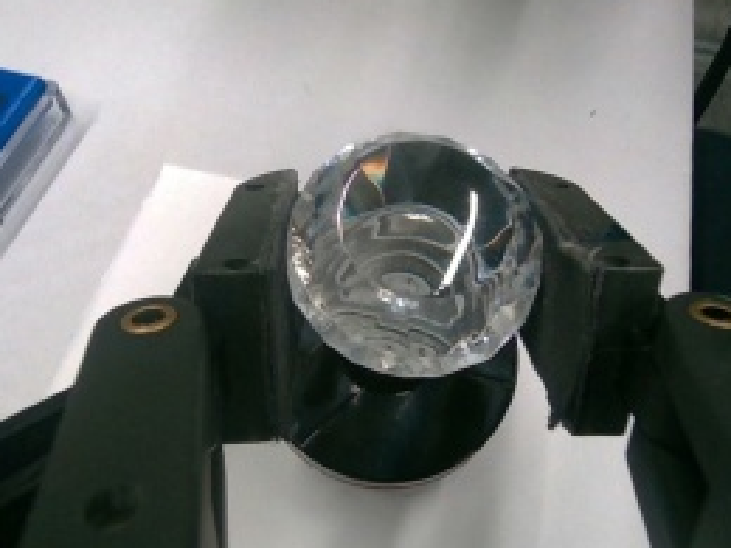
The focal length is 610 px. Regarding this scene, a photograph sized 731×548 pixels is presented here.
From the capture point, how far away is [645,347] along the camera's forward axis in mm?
75

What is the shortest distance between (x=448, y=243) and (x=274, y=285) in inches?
0.91

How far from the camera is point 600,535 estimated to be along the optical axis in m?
0.14

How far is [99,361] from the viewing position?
69 millimetres

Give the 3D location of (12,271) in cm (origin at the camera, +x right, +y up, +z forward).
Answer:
(-9.6, 0.1, 16.6)

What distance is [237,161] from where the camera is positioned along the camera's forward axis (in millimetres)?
185

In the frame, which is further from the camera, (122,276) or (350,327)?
(122,276)

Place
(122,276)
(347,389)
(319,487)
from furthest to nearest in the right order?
(122,276), (319,487), (347,389)

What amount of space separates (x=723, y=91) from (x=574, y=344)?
1.25 m

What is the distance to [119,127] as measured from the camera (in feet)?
0.63

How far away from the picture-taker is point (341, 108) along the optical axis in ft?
0.65

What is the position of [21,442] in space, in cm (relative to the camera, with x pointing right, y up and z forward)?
(-3.9, -1.9, 6.9)

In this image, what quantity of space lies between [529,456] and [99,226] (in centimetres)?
13.1

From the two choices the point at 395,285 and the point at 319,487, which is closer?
the point at 395,285

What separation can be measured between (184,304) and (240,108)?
0.13 m

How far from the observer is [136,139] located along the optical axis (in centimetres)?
18.8

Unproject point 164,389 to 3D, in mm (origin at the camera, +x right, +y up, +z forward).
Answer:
(-21, -12, 64)

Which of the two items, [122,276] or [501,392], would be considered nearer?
[501,392]

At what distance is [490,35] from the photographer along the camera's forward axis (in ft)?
0.70

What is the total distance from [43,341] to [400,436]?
104 mm

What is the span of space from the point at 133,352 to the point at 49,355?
0.10 m

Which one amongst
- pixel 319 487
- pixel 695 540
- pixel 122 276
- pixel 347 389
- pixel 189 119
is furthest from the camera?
pixel 189 119

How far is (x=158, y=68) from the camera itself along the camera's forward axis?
0.666 ft
